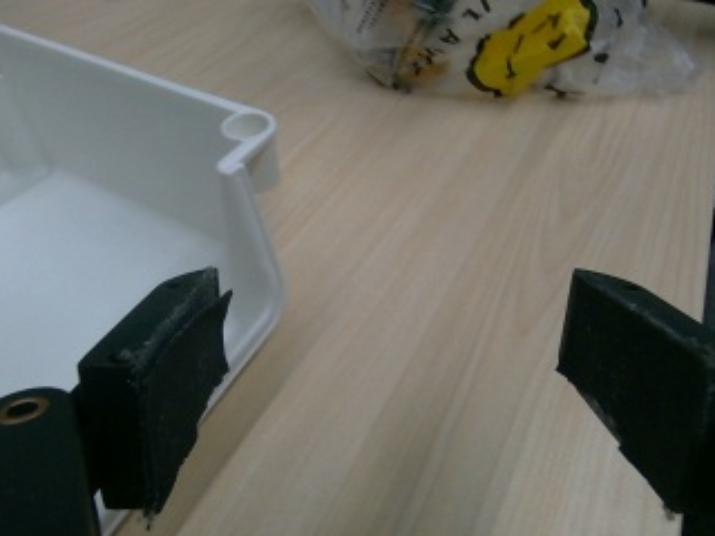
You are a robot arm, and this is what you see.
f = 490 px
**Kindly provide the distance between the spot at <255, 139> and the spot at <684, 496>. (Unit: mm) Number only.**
147

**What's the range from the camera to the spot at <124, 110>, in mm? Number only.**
210

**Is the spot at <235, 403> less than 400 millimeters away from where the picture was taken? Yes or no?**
Yes.

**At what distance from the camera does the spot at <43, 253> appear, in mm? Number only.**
234

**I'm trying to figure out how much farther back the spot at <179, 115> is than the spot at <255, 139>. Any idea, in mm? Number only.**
28

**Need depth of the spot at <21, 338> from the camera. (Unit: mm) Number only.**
204

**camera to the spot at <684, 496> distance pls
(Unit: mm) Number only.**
70

